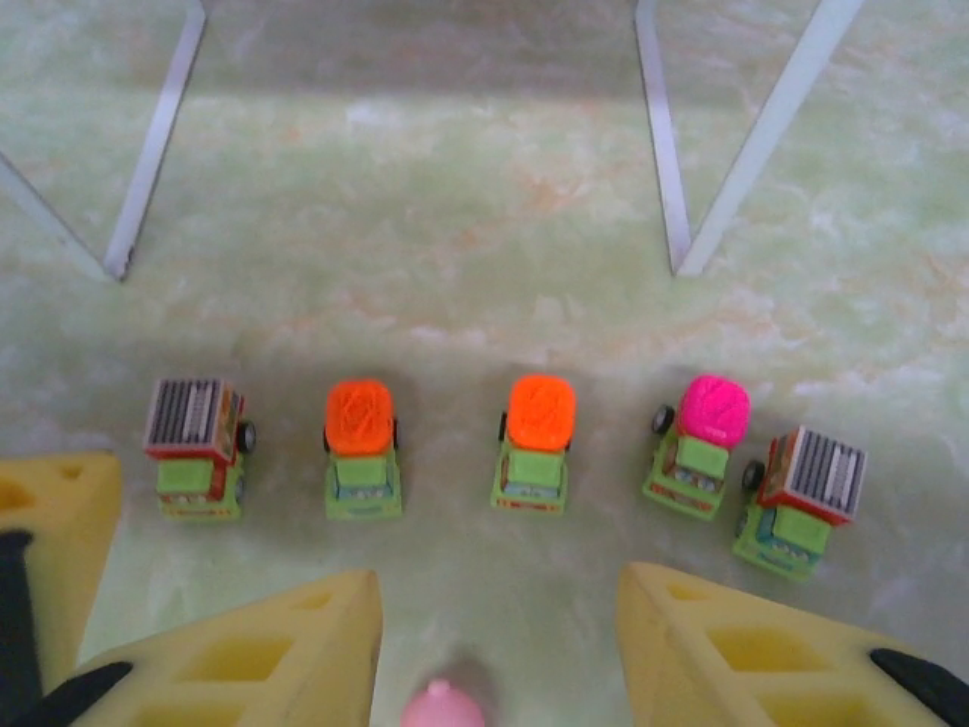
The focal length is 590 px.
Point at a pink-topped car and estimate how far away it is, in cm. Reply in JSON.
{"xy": [688, 470], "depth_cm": 22.3}
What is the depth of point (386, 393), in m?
0.229
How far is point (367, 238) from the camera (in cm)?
30.0
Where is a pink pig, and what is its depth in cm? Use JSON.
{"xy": [442, 705], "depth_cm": 19.5}
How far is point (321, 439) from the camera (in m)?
0.254
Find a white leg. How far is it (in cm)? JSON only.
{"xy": [828, 23], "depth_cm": 16.7}
